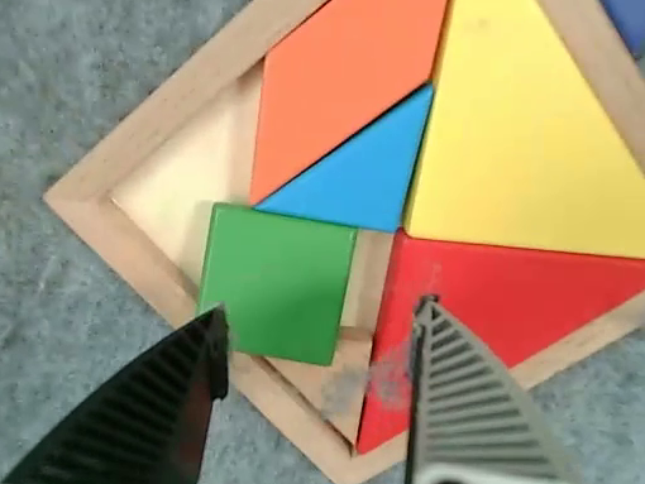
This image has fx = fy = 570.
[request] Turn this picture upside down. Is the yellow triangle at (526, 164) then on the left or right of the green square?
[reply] left
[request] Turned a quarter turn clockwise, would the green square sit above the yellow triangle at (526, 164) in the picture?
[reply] yes
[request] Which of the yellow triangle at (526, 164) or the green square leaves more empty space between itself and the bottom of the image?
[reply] the yellow triangle
